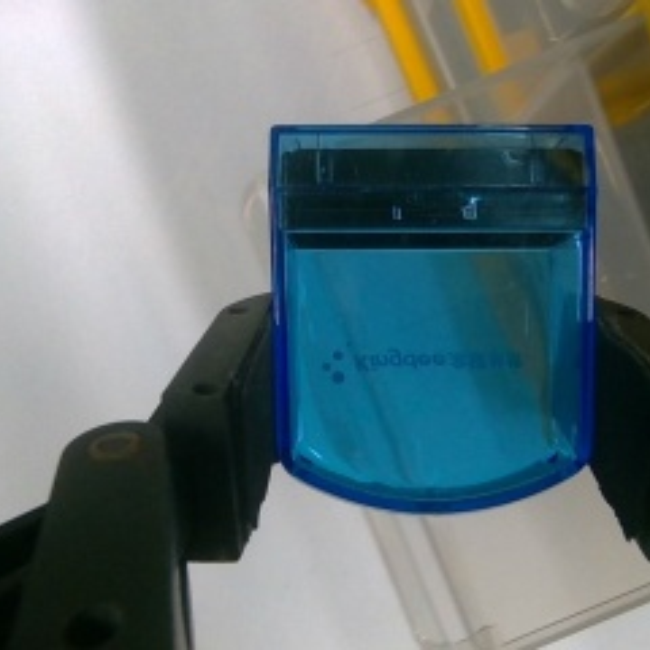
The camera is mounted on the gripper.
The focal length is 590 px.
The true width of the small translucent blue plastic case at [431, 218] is 48 mm.
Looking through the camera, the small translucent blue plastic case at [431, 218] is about 87 mm away.
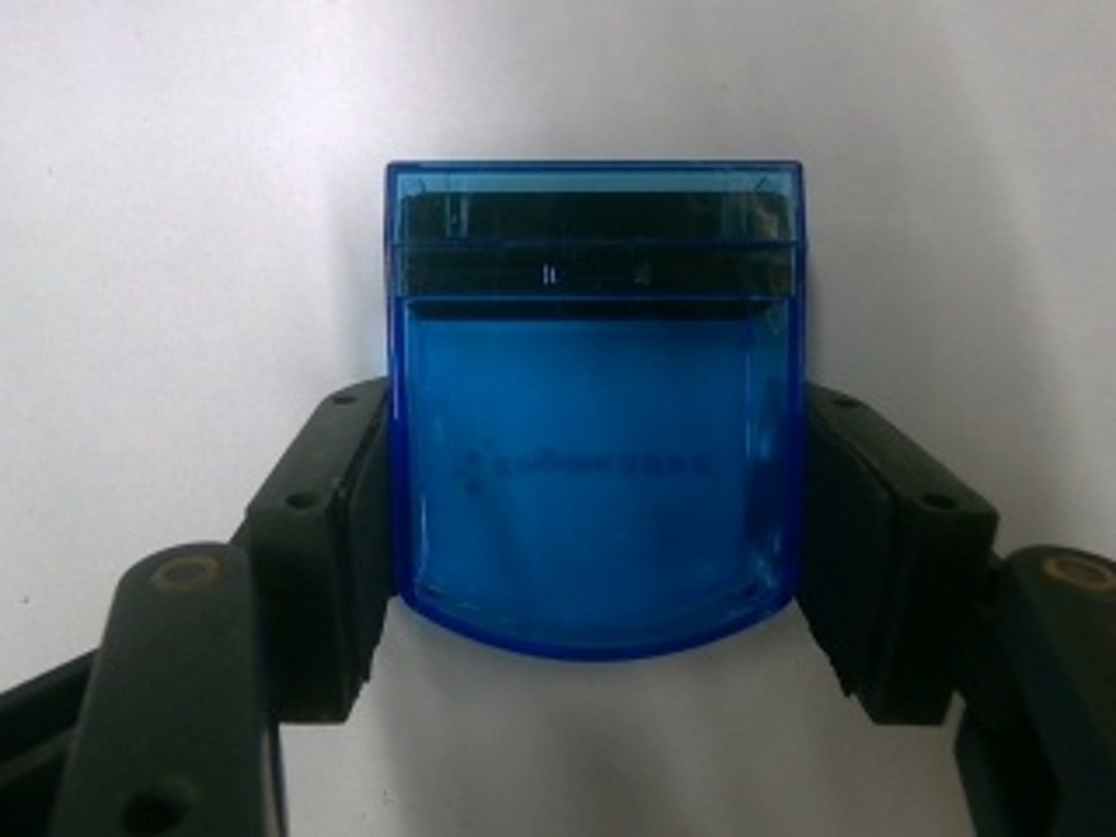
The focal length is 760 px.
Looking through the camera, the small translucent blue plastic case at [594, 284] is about 82 mm away.
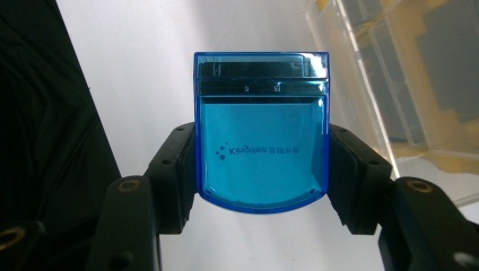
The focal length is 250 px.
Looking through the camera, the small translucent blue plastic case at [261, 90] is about 87 mm away.
